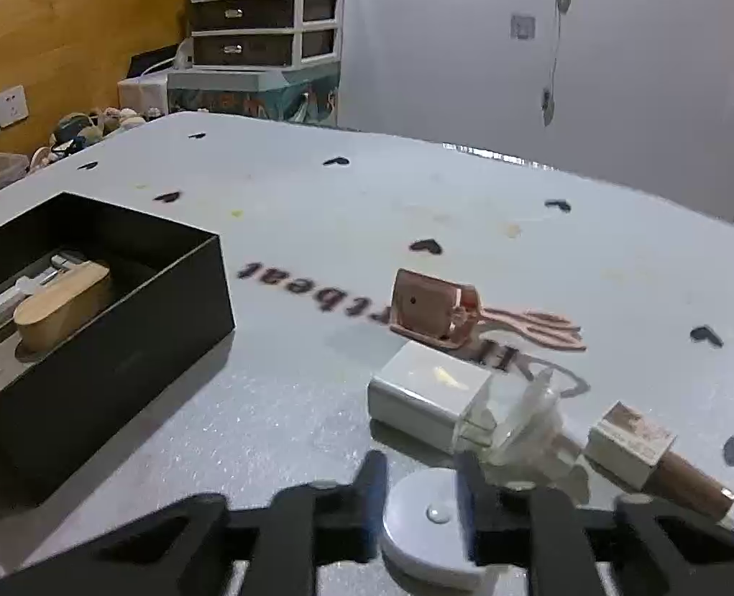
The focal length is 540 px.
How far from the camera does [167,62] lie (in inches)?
53.73

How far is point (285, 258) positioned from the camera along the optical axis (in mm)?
424

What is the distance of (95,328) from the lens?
0.791ft

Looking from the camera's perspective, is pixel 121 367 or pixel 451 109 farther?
pixel 451 109

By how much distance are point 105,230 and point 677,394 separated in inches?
16.39

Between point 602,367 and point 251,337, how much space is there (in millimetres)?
223

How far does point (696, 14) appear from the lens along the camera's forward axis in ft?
2.66

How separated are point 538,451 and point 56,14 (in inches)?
56.91

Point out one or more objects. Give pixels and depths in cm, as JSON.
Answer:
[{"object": "white charger block", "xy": [428, 387], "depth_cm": 25.9}, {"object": "brown cylinder", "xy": [693, 483], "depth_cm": 21.0}, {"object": "round white disc", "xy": [431, 550], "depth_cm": 19.5}]

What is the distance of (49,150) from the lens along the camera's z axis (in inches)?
42.09

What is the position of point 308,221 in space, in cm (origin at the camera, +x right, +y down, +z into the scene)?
(-5.3, -6.9, 48.0)

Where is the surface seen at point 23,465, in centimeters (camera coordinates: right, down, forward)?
(-16.9, 7.7, 21.1)

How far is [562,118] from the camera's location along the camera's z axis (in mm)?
1083

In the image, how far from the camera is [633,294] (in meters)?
0.38

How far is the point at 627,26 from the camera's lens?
0.91 meters

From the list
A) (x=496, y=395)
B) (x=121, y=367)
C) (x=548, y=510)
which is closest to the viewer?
(x=548, y=510)

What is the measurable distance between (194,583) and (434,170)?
21.80 inches

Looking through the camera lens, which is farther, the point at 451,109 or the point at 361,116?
the point at 361,116
